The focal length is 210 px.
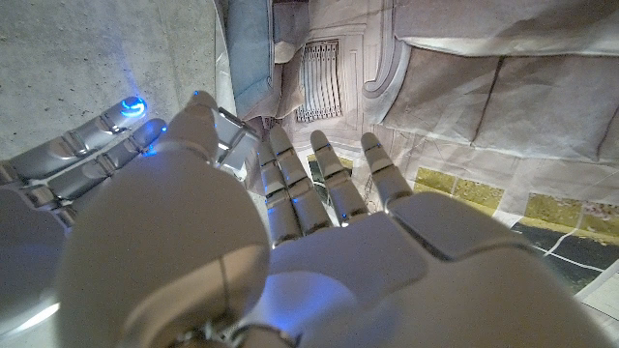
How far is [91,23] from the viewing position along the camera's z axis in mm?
459

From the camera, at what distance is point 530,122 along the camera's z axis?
0.36 meters

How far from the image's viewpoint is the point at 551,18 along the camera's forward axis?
0.34 m

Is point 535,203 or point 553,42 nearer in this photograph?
point 553,42

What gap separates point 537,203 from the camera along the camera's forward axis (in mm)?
396

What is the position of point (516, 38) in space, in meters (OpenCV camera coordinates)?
(0.356, -0.218, 0.361)

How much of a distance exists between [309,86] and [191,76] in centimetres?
39.0

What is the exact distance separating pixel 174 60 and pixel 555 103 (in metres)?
0.85

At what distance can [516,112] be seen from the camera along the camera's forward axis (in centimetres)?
36.9

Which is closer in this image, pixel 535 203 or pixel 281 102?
pixel 535 203

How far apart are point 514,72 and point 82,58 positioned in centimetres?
84.5

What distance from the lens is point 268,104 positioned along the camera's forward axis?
2.486 ft

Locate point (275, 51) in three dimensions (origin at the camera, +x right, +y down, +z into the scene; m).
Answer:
(-0.091, -0.361, 0.661)

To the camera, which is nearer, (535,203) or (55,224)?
(55,224)

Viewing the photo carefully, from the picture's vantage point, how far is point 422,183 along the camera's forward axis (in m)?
0.49

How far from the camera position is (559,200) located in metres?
0.38

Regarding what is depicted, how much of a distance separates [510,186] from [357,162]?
33.1cm

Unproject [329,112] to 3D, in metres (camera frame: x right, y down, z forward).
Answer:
(0.068, -0.170, 0.595)

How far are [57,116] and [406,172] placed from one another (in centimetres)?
78.3

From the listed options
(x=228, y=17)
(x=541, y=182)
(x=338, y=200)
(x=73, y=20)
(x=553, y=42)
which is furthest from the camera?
(x=228, y=17)

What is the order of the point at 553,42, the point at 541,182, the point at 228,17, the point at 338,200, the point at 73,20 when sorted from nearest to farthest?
the point at 338,200
the point at 553,42
the point at 541,182
the point at 73,20
the point at 228,17

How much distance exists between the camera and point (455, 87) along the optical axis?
1.393 ft

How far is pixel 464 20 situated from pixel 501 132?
19.5cm
